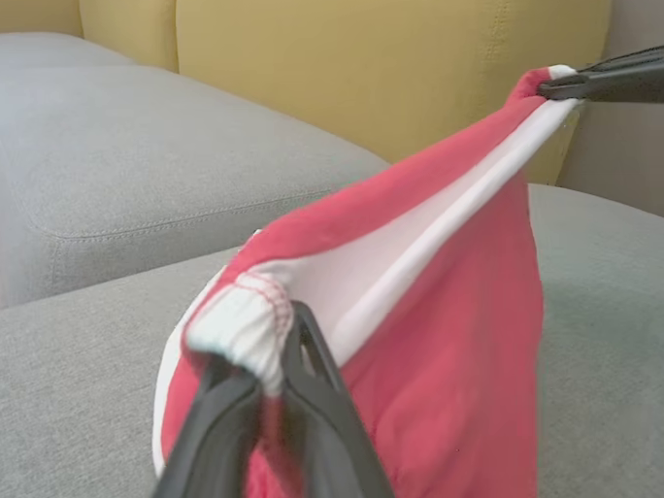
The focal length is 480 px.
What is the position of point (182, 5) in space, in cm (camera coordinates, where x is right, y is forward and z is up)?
(-43.2, 137.2, 71.0)

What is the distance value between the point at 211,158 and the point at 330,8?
1.415 feet

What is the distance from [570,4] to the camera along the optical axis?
28.47 inches

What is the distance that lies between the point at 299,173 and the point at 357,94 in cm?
28.9

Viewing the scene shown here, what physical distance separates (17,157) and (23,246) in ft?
0.762

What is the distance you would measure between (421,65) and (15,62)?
1246mm

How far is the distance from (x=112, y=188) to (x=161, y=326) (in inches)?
12.75

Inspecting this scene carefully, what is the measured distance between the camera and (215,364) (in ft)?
0.268

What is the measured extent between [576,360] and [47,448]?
0.286 meters

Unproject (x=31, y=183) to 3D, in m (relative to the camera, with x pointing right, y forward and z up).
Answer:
(-0.380, 0.563, 0.084)

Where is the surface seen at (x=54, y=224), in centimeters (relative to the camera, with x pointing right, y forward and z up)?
(-30.1, 48.6, 2.7)

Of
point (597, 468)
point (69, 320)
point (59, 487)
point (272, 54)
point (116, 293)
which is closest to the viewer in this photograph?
point (59, 487)

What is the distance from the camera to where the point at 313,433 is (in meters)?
0.071

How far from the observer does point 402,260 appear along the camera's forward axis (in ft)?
0.447

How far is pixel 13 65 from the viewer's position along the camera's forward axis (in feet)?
4.244

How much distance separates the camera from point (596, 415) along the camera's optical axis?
25.2 centimetres

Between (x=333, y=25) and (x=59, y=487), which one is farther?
(x=333, y=25)

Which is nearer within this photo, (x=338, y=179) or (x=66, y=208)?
(x=66, y=208)

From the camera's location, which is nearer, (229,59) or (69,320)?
(69,320)

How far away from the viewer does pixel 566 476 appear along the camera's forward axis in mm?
216

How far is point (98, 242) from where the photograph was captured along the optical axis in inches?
18.90

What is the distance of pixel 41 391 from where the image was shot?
0.730 ft

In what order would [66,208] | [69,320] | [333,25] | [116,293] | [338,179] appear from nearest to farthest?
[69,320] < [116,293] < [66,208] < [338,179] < [333,25]
